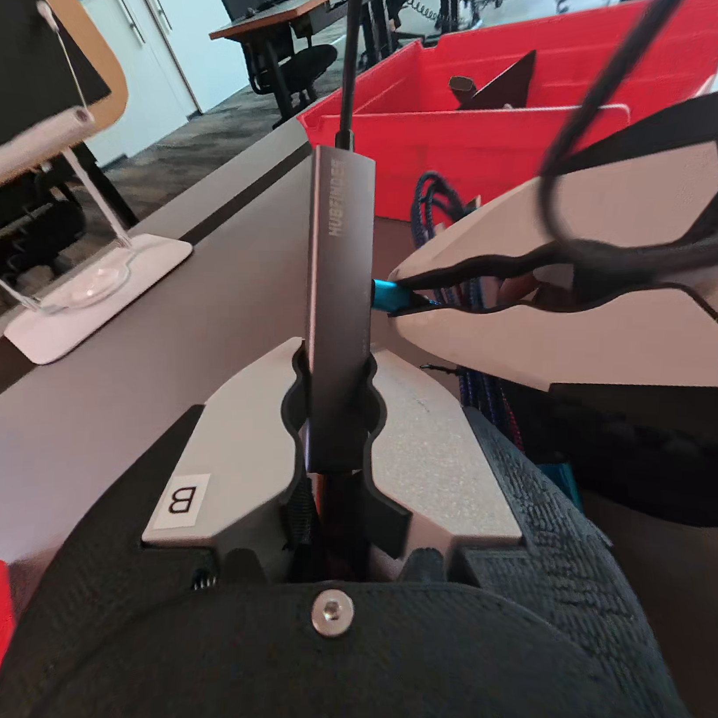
Input: Tell me the distance between the grey table near (120, 358) and the hub near (341, 276). Use a full sentence.
Output: The distance of the grey table near (120, 358) from the hub near (341, 276) is about 0.324 m.
Input: Tell me the distance between the point at (193, 473) and the point at (644, 484). Use a full sentence.
Output: The distance of the point at (193, 473) from the point at (644, 484) is about 0.190 m.
Input: Tell me the distance between the point at (342, 132) and the point at (476, 356). Use a full sentence.
Output: The distance of the point at (342, 132) from the point at (476, 356) is about 0.085 m.
Input: Tell me the distance between the point at (710, 713) and the point at (222, 284). Use a full sentence.
Output: The distance of the point at (710, 713) from the point at (222, 284) is about 0.428 m.
Input: Please report the distance between the lens and the grey table near (120, 358). Use a full sentence.
Output: The estimated depth of the grey table near (120, 358) from the camera is 0.337 m.
